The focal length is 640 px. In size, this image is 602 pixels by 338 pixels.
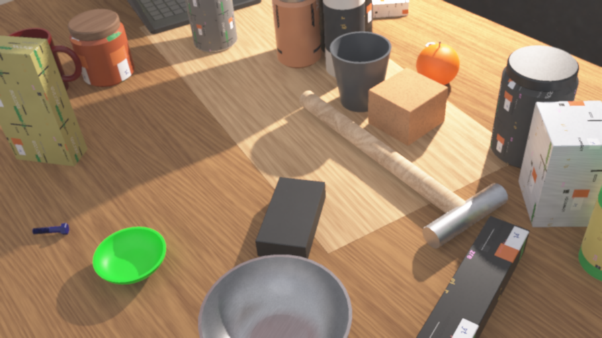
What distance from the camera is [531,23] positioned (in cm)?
127.5

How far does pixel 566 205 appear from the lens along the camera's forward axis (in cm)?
69.5

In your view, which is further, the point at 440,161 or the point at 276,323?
the point at 440,161

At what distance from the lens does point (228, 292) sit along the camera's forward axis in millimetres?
643

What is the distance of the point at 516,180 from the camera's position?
779 millimetres

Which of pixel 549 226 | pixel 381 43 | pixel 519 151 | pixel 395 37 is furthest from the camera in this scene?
pixel 395 37

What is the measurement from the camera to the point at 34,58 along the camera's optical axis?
74.8 cm

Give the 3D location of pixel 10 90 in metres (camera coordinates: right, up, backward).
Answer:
(-0.359, 0.097, -0.787)

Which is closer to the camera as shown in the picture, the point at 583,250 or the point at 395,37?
the point at 583,250

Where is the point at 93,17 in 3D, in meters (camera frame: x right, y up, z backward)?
(-0.316, 0.231, -0.967)

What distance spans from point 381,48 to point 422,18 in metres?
0.243

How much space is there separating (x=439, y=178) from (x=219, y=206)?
27.4 centimetres

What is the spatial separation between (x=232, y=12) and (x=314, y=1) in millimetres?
163

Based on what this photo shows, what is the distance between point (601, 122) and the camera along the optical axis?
0.665m

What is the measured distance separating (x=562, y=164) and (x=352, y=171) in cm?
25.6

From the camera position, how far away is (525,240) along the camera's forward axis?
2.201 feet

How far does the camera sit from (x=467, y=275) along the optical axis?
0.632m
